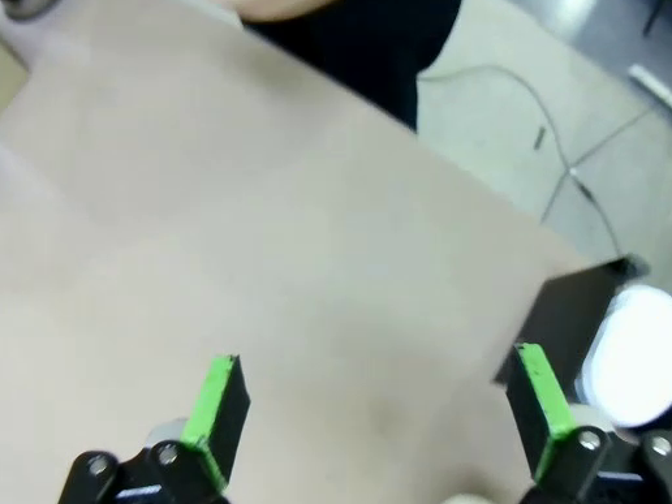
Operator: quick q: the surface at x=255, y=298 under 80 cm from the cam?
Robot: yes
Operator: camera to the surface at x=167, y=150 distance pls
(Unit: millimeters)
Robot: The depth of the surface at x=167, y=150 is 427 mm.
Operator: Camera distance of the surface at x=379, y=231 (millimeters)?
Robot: The surface at x=379, y=231 sits 425 mm from the camera.
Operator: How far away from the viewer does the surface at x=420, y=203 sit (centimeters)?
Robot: In this image, the depth of the surface at x=420, y=203 is roughly 43.1 cm.
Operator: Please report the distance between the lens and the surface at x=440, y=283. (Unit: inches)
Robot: The depth of the surface at x=440, y=283 is 16.6 in.
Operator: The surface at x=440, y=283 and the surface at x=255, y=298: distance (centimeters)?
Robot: From the surface at x=440, y=283 to the surface at x=255, y=298 it is 16.5 cm.
